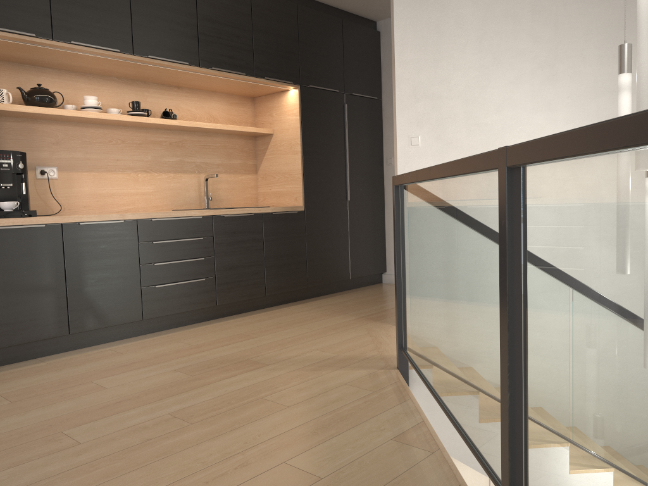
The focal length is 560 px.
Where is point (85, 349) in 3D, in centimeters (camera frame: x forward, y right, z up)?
(355, -151, -67)

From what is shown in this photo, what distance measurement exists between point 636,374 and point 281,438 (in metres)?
1.50

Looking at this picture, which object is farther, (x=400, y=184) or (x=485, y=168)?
(x=400, y=184)

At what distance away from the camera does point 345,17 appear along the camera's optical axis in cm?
540

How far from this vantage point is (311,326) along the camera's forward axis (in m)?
3.98

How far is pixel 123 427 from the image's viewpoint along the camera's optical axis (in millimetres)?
2275

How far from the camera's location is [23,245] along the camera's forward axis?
3.26 metres

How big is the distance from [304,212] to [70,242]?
6.79ft

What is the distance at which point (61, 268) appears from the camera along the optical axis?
342cm

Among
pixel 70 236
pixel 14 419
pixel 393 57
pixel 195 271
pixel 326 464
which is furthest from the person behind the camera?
pixel 195 271

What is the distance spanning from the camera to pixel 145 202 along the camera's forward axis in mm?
4484

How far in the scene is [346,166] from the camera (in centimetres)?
539

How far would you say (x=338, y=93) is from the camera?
527cm

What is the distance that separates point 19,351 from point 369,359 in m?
2.06

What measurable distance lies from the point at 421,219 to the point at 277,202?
9.74 ft

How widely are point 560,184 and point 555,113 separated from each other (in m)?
3.06

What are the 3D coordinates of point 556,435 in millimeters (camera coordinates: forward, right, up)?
(1154, 478, -396)

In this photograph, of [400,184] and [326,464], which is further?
[400,184]

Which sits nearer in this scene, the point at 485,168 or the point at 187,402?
the point at 485,168

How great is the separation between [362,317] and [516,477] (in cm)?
285

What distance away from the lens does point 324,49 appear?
511 cm

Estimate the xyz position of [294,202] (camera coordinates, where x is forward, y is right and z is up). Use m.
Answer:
(5.03, -0.26, 0.36)

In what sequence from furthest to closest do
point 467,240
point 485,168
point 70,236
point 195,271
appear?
1. point 195,271
2. point 70,236
3. point 467,240
4. point 485,168
